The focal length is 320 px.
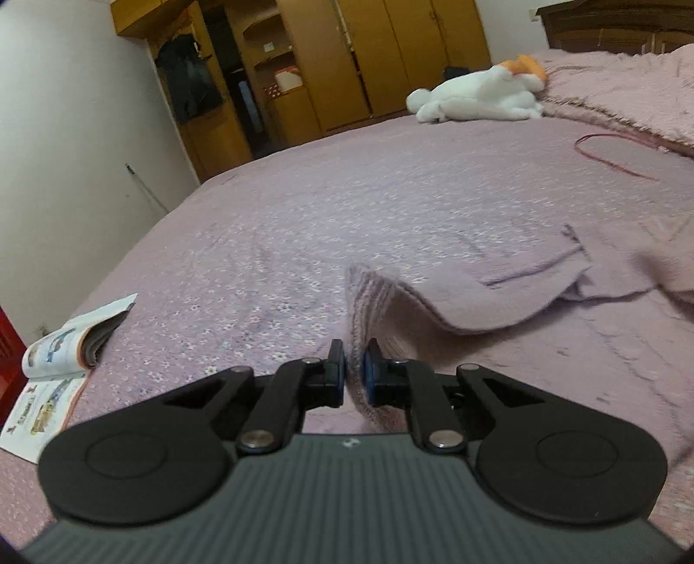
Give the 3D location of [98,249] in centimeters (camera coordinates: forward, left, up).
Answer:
(160.1, 162.8, 13.5)

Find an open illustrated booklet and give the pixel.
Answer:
[65, 352]

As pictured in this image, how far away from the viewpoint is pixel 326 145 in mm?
1143

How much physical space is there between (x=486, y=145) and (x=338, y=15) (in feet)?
7.700

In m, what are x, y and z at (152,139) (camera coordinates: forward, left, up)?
(2.358, 1.821, 1.194)

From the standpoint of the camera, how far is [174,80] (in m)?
2.258

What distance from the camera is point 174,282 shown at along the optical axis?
0.489 m

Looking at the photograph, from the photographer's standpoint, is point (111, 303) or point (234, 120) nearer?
point (111, 303)

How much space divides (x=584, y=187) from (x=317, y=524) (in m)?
0.514

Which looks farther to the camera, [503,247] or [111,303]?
[111,303]

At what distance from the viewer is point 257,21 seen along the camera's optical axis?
7.385 ft

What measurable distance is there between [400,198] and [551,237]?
0.257 m

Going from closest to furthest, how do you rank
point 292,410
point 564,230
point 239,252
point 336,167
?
point 292,410, point 564,230, point 239,252, point 336,167

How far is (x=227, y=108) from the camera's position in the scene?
8.219 feet

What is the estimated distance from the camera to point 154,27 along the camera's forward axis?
2.048 m

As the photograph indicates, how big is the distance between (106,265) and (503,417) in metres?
2.266

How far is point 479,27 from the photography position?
2.174 meters

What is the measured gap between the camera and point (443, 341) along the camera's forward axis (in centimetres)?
22.5
